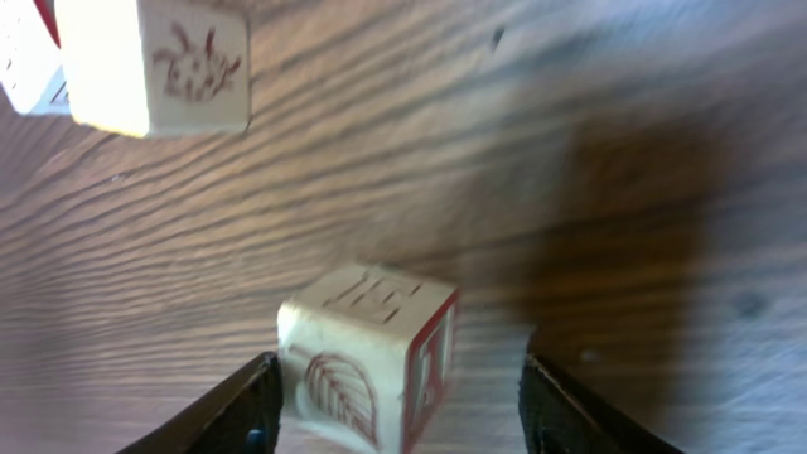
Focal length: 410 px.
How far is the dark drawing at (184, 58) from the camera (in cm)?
9.3
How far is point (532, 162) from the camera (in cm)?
8.2
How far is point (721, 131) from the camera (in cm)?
6.7
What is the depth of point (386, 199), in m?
0.099
